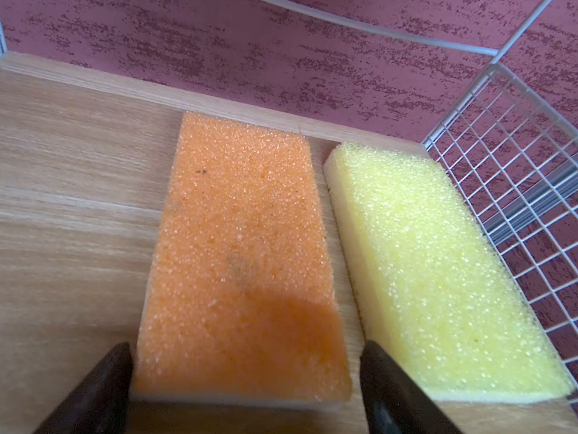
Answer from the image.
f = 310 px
Which arrow key, left or right, moves a cursor on this image from the orange sponge seen at (241, 328) toward the yellow sponge seen at (444, 309)? Answer: right
Is the yellow sponge seen at (444, 309) neither left of the centre nor in the exact middle of the photo? Answer: yes
